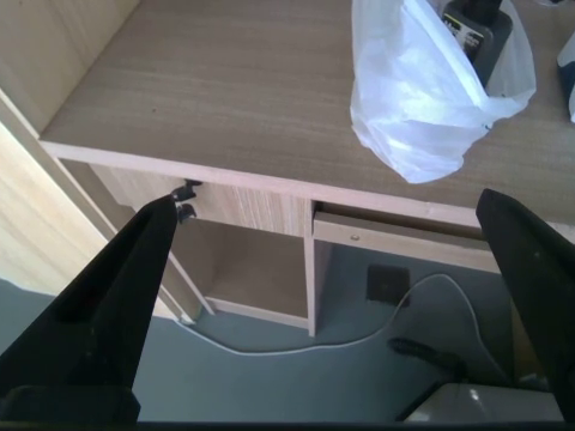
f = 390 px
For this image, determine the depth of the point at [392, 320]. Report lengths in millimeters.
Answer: 1032 millimeters
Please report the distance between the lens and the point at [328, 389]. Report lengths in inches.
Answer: 37.4 inches
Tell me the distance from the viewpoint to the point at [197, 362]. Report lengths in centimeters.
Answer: 100.3 centimeters
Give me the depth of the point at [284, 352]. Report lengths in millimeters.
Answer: 1005 millimeters
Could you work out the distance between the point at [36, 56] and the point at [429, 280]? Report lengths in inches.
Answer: 39.4 inches
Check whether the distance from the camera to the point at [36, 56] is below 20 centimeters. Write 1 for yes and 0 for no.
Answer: 0
